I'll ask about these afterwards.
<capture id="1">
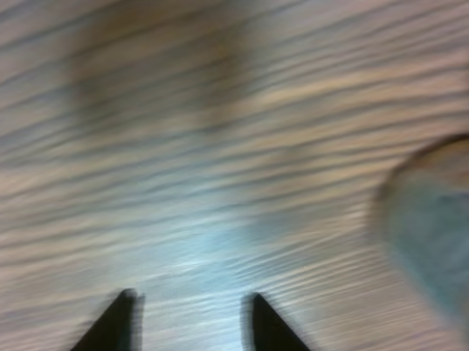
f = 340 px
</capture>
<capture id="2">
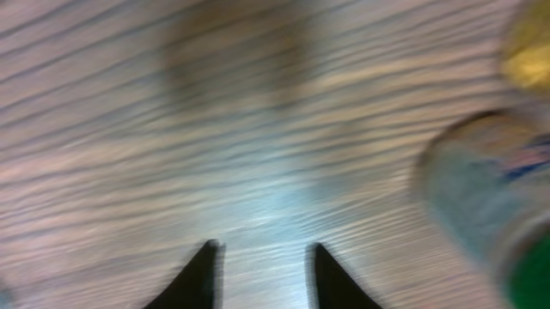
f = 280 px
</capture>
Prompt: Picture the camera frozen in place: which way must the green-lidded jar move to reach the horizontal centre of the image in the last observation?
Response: Left.

